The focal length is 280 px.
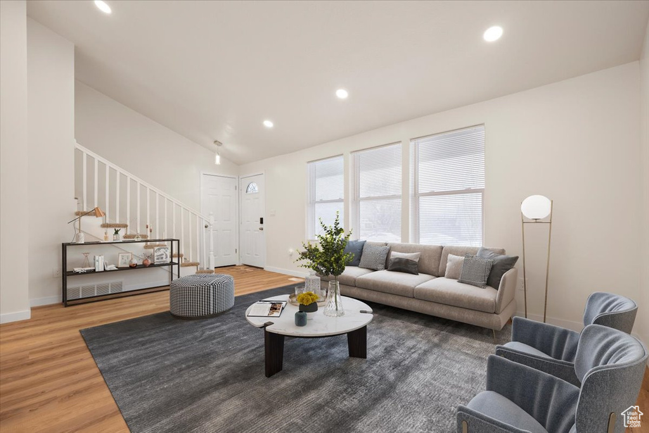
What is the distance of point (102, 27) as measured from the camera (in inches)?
146

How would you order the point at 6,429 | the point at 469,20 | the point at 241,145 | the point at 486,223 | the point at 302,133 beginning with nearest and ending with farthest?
1. the point at 6,429
2. the point at 469,20
3. the point at 486,223
4. the point at 302,133
5. the point at 241,145

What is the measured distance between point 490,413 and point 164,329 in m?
3.11

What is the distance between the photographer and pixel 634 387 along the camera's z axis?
90 cm

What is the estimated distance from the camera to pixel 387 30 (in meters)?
2.82

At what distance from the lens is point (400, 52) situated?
3.05 m

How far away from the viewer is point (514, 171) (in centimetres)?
341

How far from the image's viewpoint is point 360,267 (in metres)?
4.36

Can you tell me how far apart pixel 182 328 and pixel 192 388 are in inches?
49.8

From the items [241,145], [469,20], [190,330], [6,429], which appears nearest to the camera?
[6,429]

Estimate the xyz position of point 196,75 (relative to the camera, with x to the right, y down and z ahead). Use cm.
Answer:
(-190, -210, 418)

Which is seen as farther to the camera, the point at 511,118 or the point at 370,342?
the point at 511,118

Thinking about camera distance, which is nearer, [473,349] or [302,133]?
[473,349]

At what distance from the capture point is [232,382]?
6.75 feet

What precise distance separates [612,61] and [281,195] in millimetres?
5285

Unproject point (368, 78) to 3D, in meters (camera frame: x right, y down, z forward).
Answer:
(0.55, -1.74, 3.56)

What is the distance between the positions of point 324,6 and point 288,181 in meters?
3.76

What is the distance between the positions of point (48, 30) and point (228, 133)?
283 cm

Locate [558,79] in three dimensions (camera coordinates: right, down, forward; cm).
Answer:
(255, -150, 308)

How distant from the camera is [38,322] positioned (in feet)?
10.8

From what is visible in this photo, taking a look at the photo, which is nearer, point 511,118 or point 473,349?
point 473,349

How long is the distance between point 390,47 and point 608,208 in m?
2.76

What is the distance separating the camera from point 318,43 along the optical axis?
3.17 m
